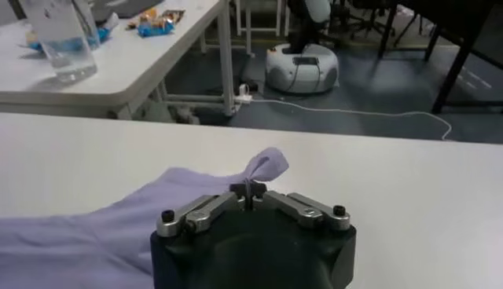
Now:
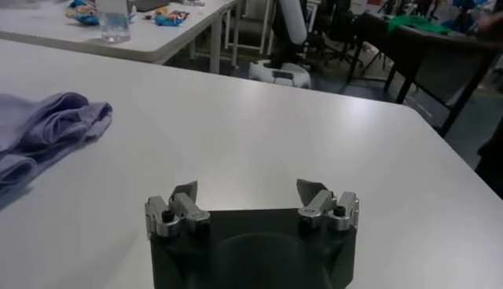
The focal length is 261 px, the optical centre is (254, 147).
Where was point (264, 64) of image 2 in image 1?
[283, 50]
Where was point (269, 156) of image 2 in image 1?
out of view
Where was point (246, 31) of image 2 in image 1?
[259, 10]
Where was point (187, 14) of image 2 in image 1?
[182, 12]
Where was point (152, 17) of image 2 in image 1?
[136, 26]
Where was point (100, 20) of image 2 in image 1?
[48, 53]
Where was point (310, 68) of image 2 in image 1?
[333, 45]
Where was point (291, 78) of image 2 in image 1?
[316, 63]
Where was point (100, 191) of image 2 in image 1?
out of view
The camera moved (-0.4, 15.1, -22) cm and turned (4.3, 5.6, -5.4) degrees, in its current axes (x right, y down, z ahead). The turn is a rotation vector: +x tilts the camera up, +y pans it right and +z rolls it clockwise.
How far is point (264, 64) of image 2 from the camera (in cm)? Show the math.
In image 1: (283, 50)
Lens distortion: small
With the camera's turn undone = (283, 50) rotated by (-4.3, -5.6, 5.4) degrees = (265, 74)
Parallax in y = 74 - 64 = 10 px
Pixels from centre = 74 - 147 = -73 px
Depth = (focal length · move down - pixels from centre · move ahead) / parallax = (261 · 15.1 - (-73) · (-22)) / 10 = (3941.1 - 1606) / 10 = 2335.1 / 10 = 233.5 cm
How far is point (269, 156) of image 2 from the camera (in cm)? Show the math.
In image 1: out of view, so can't triangulate
Depth ≈ 34.5 cm
